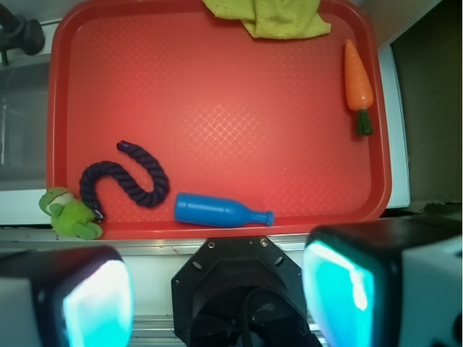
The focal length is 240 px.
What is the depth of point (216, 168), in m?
0.269
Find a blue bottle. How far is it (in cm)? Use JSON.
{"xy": [221, 211], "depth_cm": 24.3}
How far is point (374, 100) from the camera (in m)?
0.264
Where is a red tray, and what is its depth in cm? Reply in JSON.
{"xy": [218, 95], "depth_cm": 27.3}
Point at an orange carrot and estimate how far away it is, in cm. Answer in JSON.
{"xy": [358, 82], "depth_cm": 26.1}
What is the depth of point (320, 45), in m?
0.279
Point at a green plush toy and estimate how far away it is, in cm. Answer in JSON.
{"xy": [69, 214], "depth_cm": 22.7}
